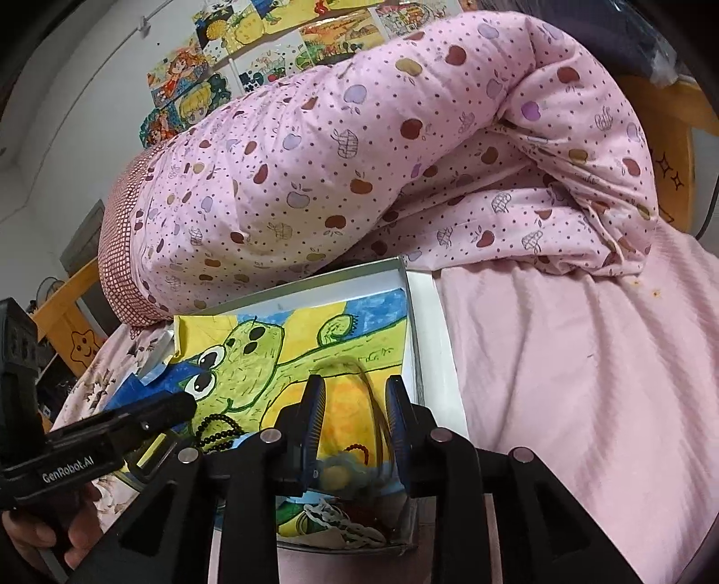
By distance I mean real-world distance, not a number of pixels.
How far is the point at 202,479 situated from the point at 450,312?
0.215m

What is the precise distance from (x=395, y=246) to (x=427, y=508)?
27.3cm

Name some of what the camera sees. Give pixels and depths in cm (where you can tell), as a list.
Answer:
- tray (359,285): 28.6 cm
- rolled pink apple-print quilt (359,170): 20.3 cm
- wall (252,49)

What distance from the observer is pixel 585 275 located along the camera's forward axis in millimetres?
180

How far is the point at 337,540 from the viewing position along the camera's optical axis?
0.306 feet

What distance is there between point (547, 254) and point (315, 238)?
21.9cm

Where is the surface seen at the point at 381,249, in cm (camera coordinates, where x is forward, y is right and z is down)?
(32.8, 3.3, -7.7)

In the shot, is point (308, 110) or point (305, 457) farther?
point (308, 110)

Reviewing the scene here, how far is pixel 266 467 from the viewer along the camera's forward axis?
0.067 m

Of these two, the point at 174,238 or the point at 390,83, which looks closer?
the point at 390,83

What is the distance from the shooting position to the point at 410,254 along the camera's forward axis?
0.303 meters

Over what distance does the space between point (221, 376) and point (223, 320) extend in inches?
3.69

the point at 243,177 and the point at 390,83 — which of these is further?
the point at 243,177

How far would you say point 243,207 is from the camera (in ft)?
0.770

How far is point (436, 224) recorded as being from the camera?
10.84 inches

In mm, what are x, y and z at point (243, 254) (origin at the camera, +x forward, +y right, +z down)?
(276, -120, -63)

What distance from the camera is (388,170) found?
0.204 m

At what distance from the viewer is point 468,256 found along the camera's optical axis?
24.9 cm
